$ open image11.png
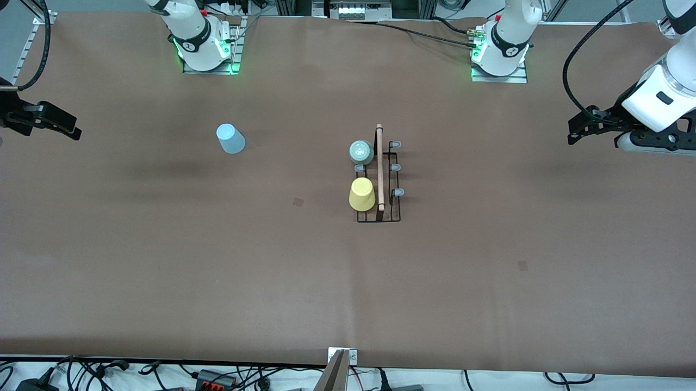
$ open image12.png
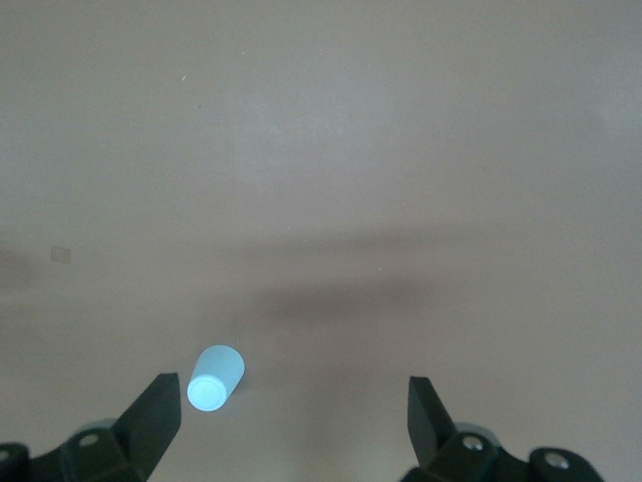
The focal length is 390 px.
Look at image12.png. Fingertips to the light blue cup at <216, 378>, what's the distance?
42.7 cm
